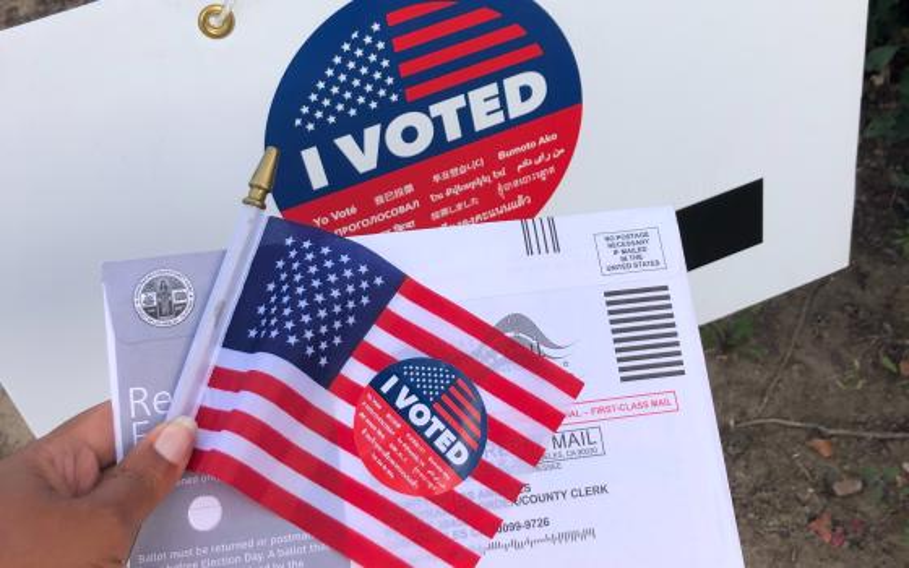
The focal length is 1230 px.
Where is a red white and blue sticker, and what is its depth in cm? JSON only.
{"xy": [421, 427], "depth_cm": 49.5}
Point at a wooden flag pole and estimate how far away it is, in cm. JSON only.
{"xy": [226, 292], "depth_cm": 48.8}
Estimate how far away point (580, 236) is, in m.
0.514
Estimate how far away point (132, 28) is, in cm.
56.3
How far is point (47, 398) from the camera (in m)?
0.602
